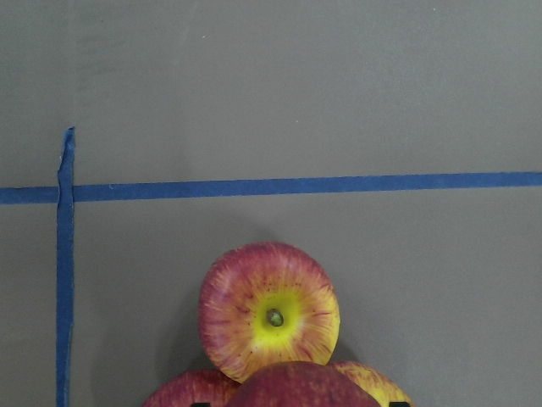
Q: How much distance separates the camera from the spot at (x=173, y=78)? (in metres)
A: Maybe 0.245 metres.
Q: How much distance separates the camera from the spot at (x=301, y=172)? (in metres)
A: Maybe 0.247 metres.
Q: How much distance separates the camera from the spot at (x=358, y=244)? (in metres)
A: Maybe 0.245 metres.
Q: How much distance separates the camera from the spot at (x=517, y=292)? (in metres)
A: Maybe 0.251 metres.
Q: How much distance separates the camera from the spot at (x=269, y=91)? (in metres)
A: Maybe 0.250 metres.
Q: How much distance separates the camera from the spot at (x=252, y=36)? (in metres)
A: Maybe 0.252 metres.
